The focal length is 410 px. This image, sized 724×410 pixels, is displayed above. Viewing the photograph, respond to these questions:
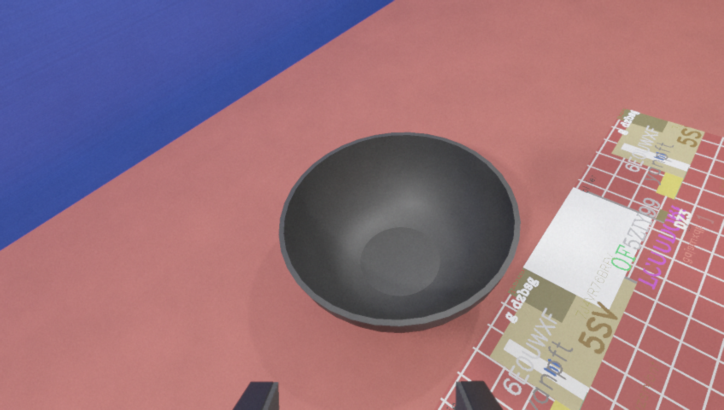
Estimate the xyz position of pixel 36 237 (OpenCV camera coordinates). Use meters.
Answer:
(-0.270, 0.026, 0.338)

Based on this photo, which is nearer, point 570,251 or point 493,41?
point 570,251

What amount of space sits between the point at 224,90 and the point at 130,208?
18.5 cm

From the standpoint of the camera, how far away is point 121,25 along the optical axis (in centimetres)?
36.1

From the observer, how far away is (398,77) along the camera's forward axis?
0.42 metres

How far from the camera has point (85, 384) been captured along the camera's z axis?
0.25 m

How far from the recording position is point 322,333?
10.05 inches

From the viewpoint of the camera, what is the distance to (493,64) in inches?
16.17

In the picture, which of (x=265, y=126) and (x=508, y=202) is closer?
(x=508, y=202)

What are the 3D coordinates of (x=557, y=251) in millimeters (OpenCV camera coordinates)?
(129, 31, 270)

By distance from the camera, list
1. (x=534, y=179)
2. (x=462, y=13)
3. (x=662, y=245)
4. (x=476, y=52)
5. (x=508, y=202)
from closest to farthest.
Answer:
(x=508, y=202)
(x=662, y=245)
(x=534, y=179)
(x=476, y=52)
(x=462, y=13)

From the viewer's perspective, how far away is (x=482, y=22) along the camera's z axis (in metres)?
0.46

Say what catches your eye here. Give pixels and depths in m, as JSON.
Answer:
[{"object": "bowl", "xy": [399, 231], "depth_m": 0.291}]

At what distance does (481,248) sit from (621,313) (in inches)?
3.45

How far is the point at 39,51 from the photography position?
1.077 ft

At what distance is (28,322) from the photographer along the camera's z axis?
0.940 ft

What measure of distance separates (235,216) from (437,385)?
0.643 ft

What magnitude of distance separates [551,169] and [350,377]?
215mm
